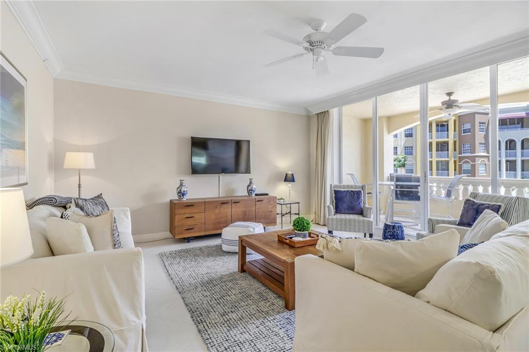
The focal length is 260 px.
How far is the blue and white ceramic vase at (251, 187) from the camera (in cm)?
484.8
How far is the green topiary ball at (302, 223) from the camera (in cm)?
277.9
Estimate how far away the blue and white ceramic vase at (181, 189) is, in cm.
424.2
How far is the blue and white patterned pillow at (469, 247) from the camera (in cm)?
145.9
